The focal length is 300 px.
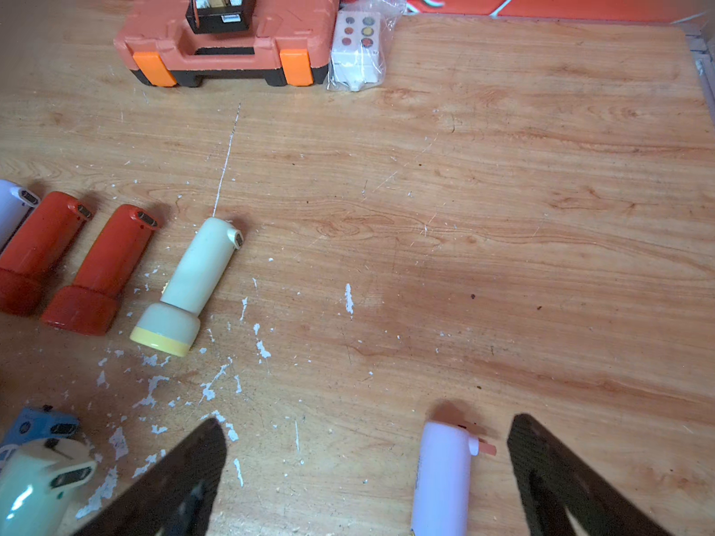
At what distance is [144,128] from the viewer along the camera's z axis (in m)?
0.401

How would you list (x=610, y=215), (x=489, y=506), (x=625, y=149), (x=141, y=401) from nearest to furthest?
1. (x=489, y=506)
2. (x=141, y=401)
3. (x=610, y=215)
4. (x=625, y=149)

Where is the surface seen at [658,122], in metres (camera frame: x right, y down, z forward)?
(0.354, -0.160, 0.337)

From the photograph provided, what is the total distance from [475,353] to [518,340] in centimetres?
4.1

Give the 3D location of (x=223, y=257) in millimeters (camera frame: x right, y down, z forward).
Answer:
(-130, -10, 298)

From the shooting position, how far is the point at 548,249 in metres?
0.294

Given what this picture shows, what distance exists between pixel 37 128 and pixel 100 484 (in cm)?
43.9

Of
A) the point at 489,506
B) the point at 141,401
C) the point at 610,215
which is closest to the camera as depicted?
the point at 489,506

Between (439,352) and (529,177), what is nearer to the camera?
(439,352)

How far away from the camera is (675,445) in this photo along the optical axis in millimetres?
229

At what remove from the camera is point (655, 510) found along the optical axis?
0.711ft

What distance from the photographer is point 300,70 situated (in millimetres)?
376

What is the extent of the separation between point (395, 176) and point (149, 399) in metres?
0.317

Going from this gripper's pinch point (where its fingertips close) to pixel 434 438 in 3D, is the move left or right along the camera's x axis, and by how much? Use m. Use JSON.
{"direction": "right", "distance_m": 0.052}

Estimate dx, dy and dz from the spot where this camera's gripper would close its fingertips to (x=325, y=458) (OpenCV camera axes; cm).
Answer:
(-2.9, 9.6, 15.2)

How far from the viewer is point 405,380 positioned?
0.264 metres

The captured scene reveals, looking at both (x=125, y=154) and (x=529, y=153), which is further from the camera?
(x=125, y=154)

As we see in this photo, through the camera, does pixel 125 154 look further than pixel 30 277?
Yes

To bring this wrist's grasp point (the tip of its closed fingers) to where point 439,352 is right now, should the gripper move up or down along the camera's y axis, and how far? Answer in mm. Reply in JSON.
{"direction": "down", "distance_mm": 22}

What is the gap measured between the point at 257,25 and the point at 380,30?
6.07 inches

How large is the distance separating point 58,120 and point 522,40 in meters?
0.647

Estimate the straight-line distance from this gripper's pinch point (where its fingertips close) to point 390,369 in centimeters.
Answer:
17.8

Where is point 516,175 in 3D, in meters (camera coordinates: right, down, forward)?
(0.178, -0.096, 0.327)

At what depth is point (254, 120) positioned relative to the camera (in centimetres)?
38.9

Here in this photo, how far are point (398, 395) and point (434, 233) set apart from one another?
0.153 meters

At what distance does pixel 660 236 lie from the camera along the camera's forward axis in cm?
28.8

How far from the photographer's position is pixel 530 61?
0.388m
